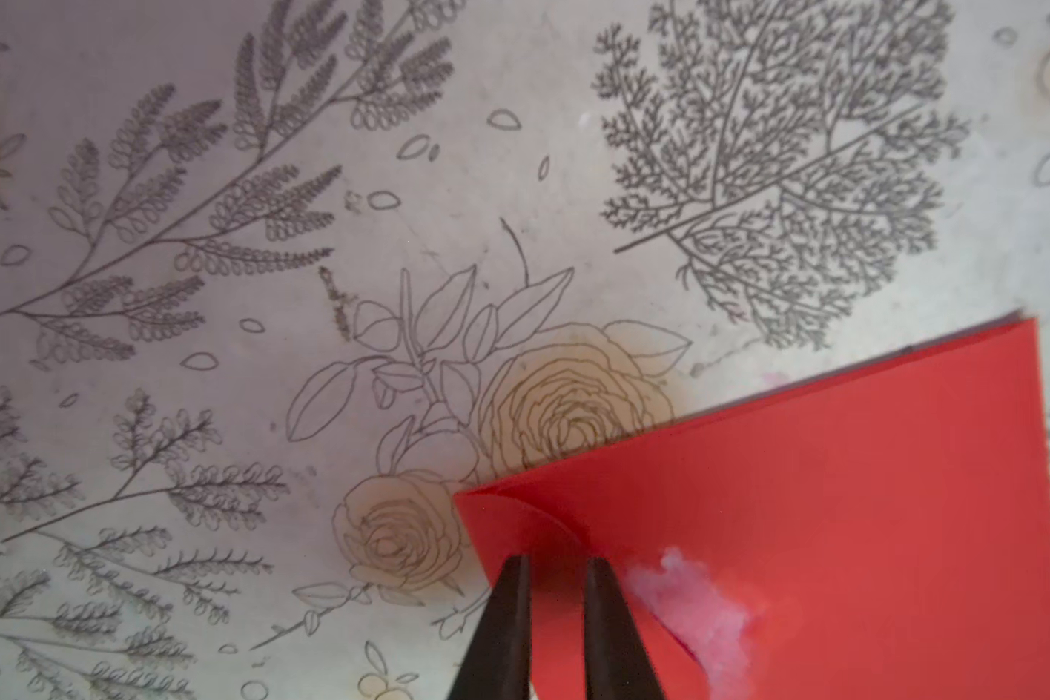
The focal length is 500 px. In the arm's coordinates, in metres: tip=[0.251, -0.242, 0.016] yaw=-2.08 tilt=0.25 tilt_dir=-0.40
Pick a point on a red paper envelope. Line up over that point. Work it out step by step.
Red paper envelope: pixel (856, 497)
Where the gripper would land: (570, 558)
Error right in the picture ≈ 0.055 m
Error up in the picture ≈ 0.014 m
Picture right, in the arm's axes = (cos(yaw), sin(yaw)) = (cos(-2.08), sin(-2.08)) = (-0.487, -0.873)
Picture up, in the arm's axes = (-sin(yaw), cos(yaw)) = (0.873, -0.487)
Move = error right × picture right + error up × picture up = 0.055 × (-0.487, -0.873) + 0.014 × (0.873, -0.487) = (-0.015, -0.055) m
New position = tip + move = (0.251, -0.242) + (-0.015, -0.055) = (0.236, -0.297) m
Distance to move = √((-0.015)² + (-0.055)²) = 0.057 m
Lined up before the move (within 0.02 m)? 0.057 ≥ 0.02, so no
